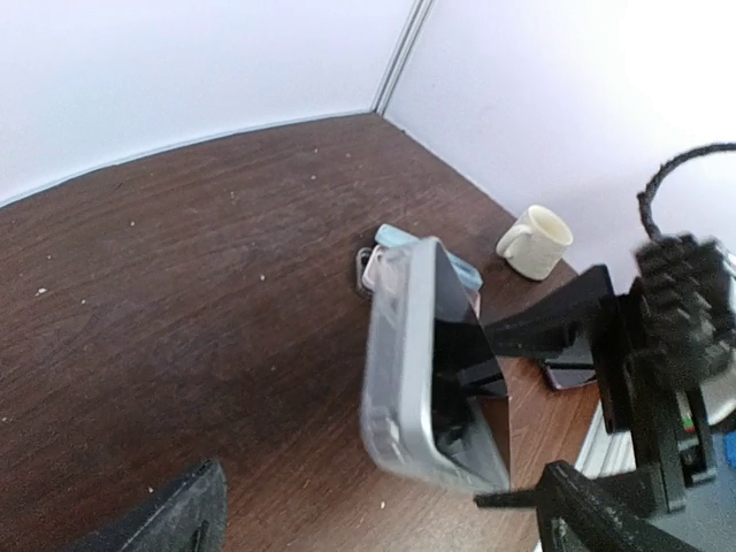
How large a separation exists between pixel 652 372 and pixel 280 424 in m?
0.288

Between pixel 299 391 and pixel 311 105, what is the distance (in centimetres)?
59.2

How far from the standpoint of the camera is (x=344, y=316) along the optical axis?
426 mm

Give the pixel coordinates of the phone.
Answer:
(431, 368)

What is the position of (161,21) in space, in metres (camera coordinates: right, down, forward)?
(-0.288, -0.354, 0.375)

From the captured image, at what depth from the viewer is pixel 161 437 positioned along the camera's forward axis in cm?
27.1

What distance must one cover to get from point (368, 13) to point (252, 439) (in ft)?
2.466

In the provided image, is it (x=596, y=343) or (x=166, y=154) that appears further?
(x=166, y=154)

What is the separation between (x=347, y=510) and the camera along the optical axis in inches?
11.40

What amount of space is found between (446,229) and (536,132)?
1.014 ft

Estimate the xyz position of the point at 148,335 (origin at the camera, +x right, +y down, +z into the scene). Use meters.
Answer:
(-0.219, 0.046, 0.324)

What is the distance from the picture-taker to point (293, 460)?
30.3 centimetres

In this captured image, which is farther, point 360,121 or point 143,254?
point 360,121

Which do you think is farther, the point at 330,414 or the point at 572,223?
the point at 572,223

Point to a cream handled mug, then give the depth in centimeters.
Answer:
(535, 242), 56.2 centimeters

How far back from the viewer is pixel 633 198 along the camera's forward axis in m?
0.613

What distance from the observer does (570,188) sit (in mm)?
688

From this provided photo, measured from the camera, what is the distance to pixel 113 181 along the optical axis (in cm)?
42.8

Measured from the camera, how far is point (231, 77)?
531 millimetres
